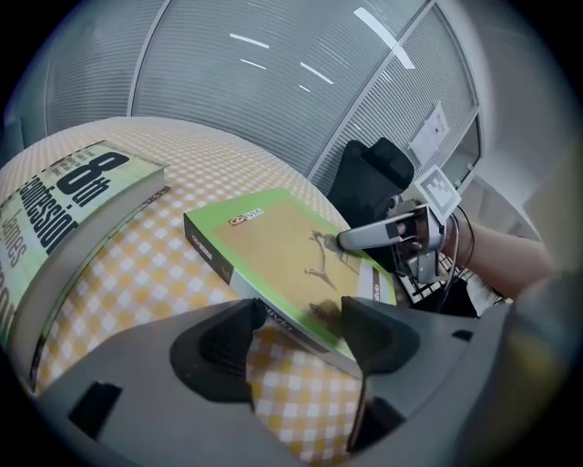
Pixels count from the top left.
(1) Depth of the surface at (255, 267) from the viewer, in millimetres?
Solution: 100 millimetres.
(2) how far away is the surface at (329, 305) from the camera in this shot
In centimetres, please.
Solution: 11 centimetres.
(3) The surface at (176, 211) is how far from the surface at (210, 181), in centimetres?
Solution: 9 centimetres.
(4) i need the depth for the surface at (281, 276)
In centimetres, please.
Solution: 11 centimetres.
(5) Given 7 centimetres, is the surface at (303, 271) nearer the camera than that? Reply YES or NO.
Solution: NO.
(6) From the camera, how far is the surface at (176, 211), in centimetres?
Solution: 13 centimetres.
